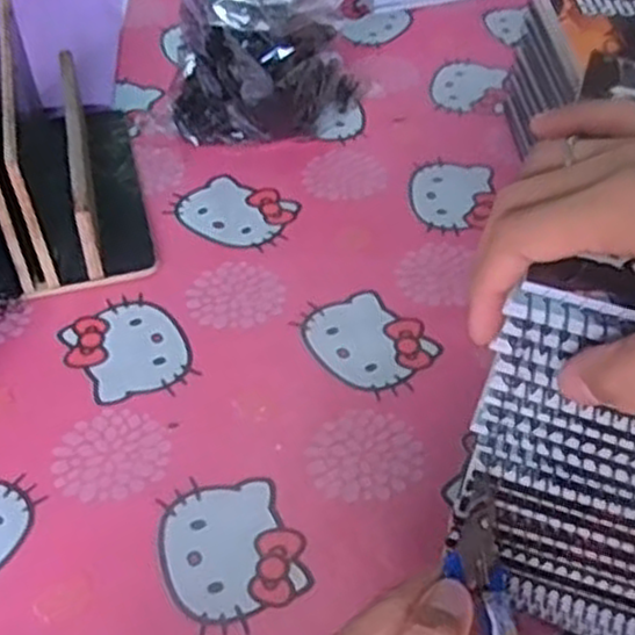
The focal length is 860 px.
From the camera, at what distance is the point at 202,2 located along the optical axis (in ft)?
1.95

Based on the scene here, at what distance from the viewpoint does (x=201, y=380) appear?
0.55m

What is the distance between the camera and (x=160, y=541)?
0.47 m

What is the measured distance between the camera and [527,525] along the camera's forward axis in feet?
1.26

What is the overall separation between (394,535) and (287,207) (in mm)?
284

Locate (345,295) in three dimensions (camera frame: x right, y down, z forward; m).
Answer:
(0.020, -0.016, 0.598)

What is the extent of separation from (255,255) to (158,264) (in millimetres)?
70

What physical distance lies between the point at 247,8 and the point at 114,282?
0.21 m

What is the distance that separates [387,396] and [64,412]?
199mm

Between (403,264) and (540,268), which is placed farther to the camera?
(403,264)

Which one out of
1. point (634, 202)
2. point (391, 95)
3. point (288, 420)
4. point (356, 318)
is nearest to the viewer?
point (634, 202)

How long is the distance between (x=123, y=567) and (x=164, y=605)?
32 millimetres

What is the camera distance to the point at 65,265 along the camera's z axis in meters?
0.60

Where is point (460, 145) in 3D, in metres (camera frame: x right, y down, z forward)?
(0.120, -0.144, 0.712)

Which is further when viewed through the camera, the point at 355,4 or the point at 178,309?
the point at 355,4

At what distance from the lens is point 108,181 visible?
2.197 feet

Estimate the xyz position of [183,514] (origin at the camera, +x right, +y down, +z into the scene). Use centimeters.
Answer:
(-7.5, 11.1, 48.5)

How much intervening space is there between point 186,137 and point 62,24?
235 mm

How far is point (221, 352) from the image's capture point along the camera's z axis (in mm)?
562

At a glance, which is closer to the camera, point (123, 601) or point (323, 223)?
point (123, 601)

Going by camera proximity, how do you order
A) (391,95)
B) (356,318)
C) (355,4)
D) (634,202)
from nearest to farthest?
(634,202)
(356,318)
(391,95)
(355,4)

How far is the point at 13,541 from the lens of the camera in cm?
47.5

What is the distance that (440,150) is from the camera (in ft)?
2.32
